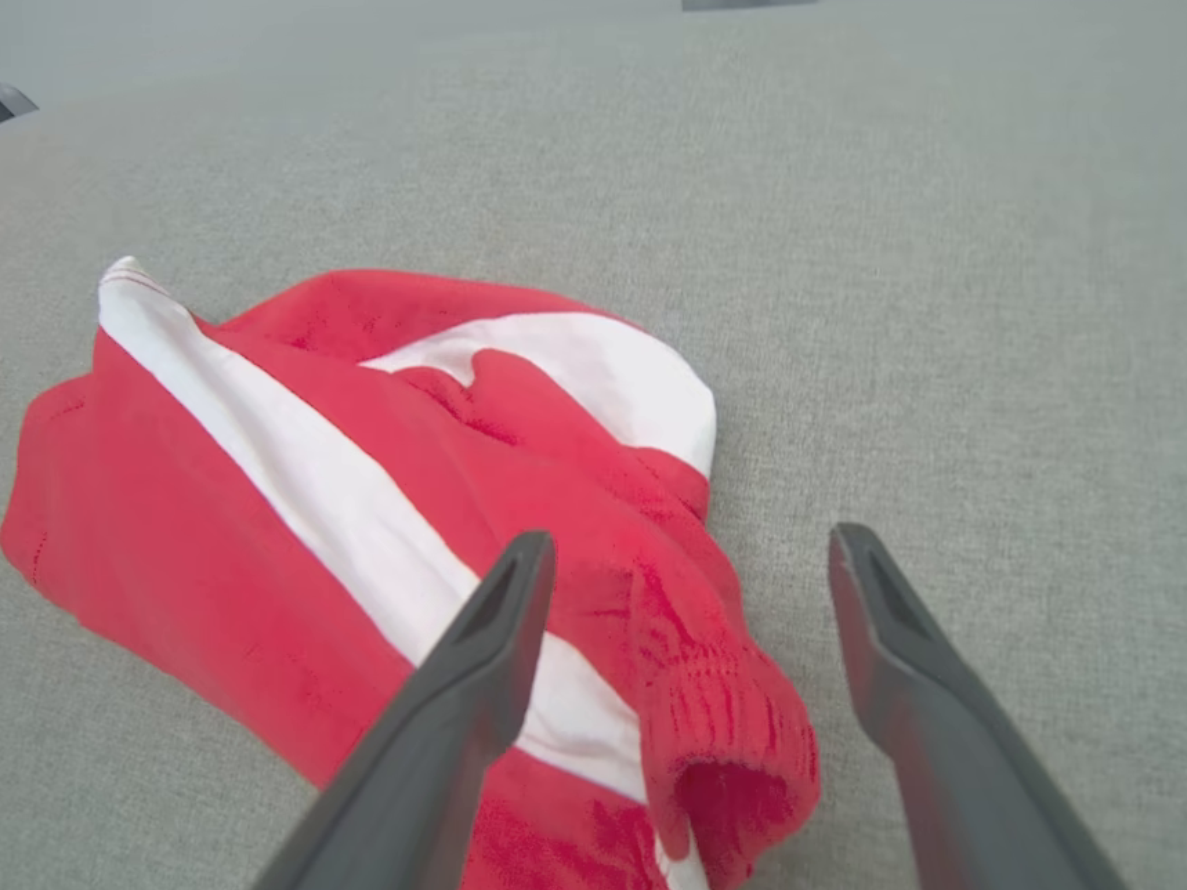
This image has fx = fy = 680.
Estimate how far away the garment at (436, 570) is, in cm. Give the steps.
Real span ≈ 15.6 cm
Edge pixels: (294, 764), (621, 320)
Span in the image = √((621 - 294)² + (764 - 320)²) = 551 px
Depth = focal length × real span / span in the image = 680 × 15.6 / 551 = 19.3 cm
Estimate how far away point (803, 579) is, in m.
0.187
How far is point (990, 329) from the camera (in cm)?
20.8
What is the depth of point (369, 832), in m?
0.059
